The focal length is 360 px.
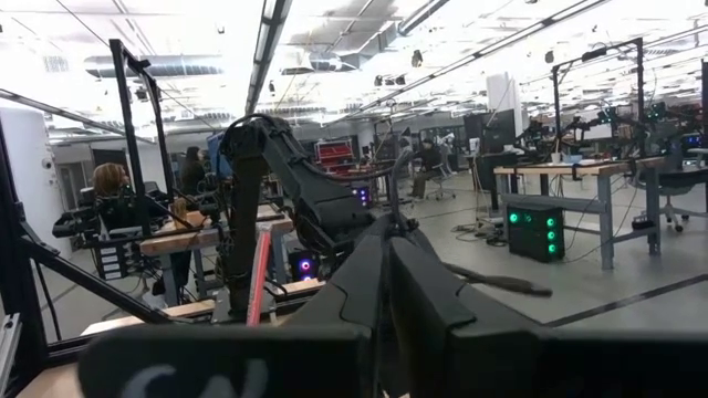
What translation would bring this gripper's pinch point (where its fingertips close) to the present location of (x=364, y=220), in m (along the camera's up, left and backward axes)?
(-0.009, -0.003, -0.292)

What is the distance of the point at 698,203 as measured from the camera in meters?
3.622

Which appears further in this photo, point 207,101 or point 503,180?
point 207,101

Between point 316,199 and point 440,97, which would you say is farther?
point 440,97

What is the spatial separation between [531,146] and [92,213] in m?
3.688

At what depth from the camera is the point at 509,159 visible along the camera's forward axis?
361.8 cm

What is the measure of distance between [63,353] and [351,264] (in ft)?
2.813

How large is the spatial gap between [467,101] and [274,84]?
2863 millimetres

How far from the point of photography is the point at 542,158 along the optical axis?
11.164 ft

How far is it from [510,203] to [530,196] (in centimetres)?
18.2

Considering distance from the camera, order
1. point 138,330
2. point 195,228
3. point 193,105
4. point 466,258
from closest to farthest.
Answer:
point 138,330 < point 195,228 < point 466,258 < point 193,105

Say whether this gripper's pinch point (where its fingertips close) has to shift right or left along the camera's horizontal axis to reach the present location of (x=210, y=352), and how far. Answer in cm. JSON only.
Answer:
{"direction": "left", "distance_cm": 2.4}

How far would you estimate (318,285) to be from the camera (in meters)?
0.859

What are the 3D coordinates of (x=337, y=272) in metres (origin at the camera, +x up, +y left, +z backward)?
(-0.017, 0.003, -0.078)

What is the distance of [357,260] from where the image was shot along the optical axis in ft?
0.279

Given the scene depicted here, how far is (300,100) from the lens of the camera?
5.233 meters

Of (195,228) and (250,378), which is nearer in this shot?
(250,378)

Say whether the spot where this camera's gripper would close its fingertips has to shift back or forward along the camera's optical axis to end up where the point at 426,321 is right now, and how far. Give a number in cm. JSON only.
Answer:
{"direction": "back", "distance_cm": 3.7}

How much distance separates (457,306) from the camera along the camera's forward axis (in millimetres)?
64

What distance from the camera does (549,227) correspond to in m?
2.913

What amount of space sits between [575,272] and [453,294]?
3.230 m

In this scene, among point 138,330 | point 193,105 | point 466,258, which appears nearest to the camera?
point 138,330

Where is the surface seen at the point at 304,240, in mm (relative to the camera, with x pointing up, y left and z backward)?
(-49, 53, -392)

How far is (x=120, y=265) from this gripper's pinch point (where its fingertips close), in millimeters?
2214

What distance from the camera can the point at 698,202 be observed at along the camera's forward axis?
362.1 centimetres

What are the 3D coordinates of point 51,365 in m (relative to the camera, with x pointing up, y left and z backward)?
(-0.318, 0.564, -0.664)

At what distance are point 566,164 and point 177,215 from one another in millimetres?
2895
